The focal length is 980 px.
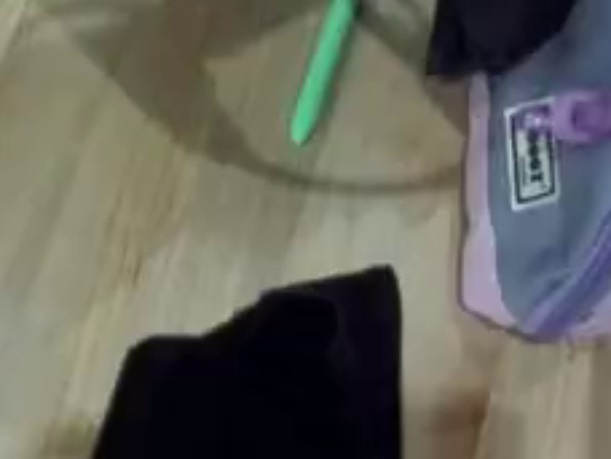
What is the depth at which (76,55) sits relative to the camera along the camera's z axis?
0.414 m

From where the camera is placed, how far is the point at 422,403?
0.372 metres

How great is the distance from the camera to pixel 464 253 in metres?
0.371

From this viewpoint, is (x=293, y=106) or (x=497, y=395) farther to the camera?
(x=293, y=106)

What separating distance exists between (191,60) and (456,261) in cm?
13.8

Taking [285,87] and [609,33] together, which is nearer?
[609,33]

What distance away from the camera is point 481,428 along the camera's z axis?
0.369 m

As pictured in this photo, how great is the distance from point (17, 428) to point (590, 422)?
0.217 m

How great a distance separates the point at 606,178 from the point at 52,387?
0.219 meters

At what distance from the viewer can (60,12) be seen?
16.51 inches

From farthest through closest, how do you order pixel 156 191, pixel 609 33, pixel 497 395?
pixel 156 191, pixel 497 395, pixel 609 33

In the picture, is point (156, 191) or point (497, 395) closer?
point (497, 395)

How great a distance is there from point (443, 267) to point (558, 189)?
0.249 ft

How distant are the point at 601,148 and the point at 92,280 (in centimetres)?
20.1

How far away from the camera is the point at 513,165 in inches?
13.38

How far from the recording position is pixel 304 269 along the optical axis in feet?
1.271

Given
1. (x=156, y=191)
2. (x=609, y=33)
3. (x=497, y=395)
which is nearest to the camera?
(x=609, y=33)

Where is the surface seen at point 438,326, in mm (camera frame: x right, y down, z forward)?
(53, 38, 380)

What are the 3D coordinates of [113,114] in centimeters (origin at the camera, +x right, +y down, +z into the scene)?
(-7.7, -4.7, 40.7)

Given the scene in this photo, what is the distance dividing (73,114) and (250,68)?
7.4 cm

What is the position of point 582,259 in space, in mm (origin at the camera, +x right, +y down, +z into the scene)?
(92, 10, 314)

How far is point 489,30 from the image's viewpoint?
31.5 centimetres

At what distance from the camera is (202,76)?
0.410m
